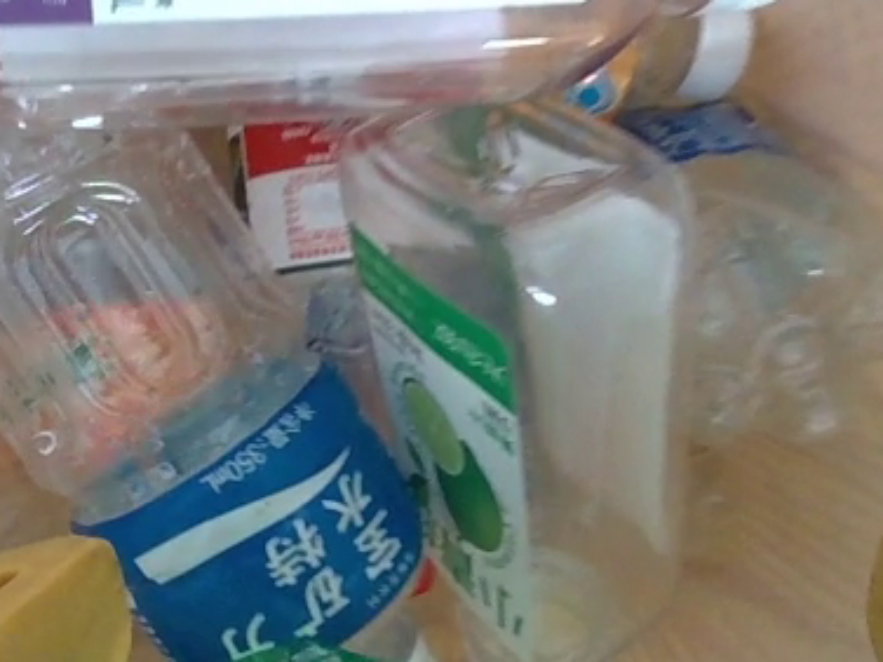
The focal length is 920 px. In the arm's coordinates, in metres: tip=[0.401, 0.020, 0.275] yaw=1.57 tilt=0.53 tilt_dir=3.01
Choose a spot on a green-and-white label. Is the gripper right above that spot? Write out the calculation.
Green-and-white label: pixel (466, 447)
Spot straight below the gripper: (454, 445)
Gap right in the picture: about 0.003 m
Gap up in the picture: about -0.001 m
Picture right, in the arm's axes = (cos(yaw), sin(yaw)) = (cos(1.57), sin(1.57)) = (0.001, 1.000)
Picture up, in the arm's axes = (-sin(yaw), cos(yaw)) = (-1.000, 0.001)
Move = gap right * picture right + gap up * picture up = 0.003 * (0.001, 1.000) + (-0.001) * (-1.000, 0.001) = (0.001, 0.003) m
Target = tip + move = (0.401, 0.020) + (0.001, 0.003) = (0.402, 0.023) m
Distance to move = sqrt(0.001^2 + 0.003^2) = 0.003 m
Lined up (within 0.02 m)? 0.003 < 0.02, so yes
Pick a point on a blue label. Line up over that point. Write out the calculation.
Blue label: pixel (219, 487)
Spot straight below the gripper: (454, 445)
Gap right in the picture: about -0.041 m
Gap up in the picture: about -0.005 m
Picture right, in the arm's axes = (cos(yaw), sin(yaw)) = (cos(1.57), sin(1.57)) = (0.001, 1.000)
Picture up, in the arm's axes = (-sin(yaw), cos(yaw)) = (-1.000, 0.001)
Move = gap right * picture right + gap up * picture up = -0.041 * (0.001, 1.000) + (-0.005) * (-1.000, 0.001) = (0.005, -0.041) m
Target = tip + move = (0.401, 0.020) + (0.005, -0.041) = (0.406, -0.021) m
Distance to move = sqrt(0.005^2 + (-0.041)^2) = 0.041 m
Lined up before the move (within 0.02 m)? 0.041 >= 0.02, so no
